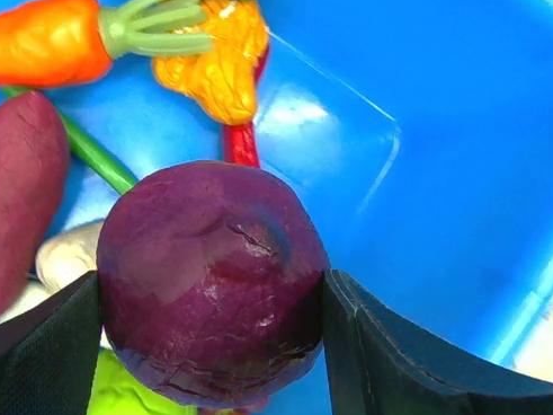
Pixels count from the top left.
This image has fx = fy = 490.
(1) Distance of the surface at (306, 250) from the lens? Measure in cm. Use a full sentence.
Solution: The surface at (306, 250) appears at a camera distance of 13.7 cm.
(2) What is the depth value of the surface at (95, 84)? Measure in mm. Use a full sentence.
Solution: From where the picture was taken, the surface at (95, 84) is about 264 mm away.
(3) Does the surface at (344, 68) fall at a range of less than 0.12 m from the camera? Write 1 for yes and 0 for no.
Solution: 0
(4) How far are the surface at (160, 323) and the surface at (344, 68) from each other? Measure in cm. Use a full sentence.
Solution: The surface at (160, 323) and the surface at (344, 68) sit about 20.8 cm from each other.
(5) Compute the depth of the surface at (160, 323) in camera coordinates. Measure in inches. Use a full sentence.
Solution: Seen from the camera, the surface at (160, 323) lies at a depth of 4.7 in.
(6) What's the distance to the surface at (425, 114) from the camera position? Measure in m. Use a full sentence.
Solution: The distance between the lens and the surface at (425, 114) is 0.278 m.
